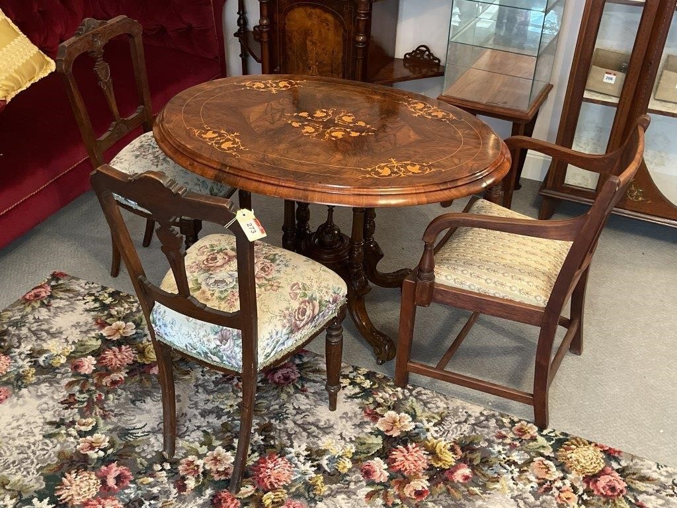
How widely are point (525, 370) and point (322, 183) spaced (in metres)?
1.04

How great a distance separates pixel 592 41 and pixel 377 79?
93 cm

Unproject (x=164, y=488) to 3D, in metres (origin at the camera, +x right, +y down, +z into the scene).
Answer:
(-0.47, 0.63, 1.79)

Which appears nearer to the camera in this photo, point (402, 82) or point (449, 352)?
point (449, 352)

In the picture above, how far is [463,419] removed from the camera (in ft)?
6.64

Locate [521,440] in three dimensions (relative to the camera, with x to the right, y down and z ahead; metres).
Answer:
(0.54, 0.55, 1.96)

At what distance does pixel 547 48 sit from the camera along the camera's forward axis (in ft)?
8.90

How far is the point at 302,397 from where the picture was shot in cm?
207

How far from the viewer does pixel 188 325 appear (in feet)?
5.40

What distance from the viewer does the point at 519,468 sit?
74.0 inches

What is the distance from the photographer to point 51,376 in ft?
6.95

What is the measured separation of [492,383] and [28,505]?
1.32 metres

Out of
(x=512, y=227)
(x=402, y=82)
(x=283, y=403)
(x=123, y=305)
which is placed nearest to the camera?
(x=512, y=227)

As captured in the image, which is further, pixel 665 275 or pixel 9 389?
pixel 665 275

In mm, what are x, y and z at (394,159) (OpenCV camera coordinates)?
(151, -257, 1797)

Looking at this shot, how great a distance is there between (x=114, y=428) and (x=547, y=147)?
1.56m

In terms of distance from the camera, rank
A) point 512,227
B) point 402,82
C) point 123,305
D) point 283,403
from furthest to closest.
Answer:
point 402,82
point 123,305
point 283,403
point 512,227

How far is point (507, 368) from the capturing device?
2229 millimetres

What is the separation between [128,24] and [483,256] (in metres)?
1.46

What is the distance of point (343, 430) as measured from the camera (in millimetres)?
1970

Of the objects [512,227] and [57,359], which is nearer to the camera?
[512,227]

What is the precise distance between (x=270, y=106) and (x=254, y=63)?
165 centimetres

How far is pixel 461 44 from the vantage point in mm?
2713
